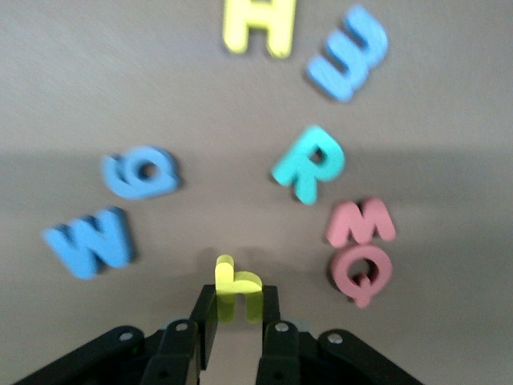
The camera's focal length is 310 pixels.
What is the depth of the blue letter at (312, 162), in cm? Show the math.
True size ≈ 2.9 cm
Edge pixels: (295, 183), (333, 139)
Size in the image = √((333 − 295)² + (183 − 139)²) = 58 px
Distance = focal length × true size ÷ size in the image = 310 × 2.9 ÷ 58 = 15.5 cm
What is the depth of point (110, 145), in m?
0.156
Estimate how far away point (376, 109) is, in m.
0.159
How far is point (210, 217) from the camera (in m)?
0.169
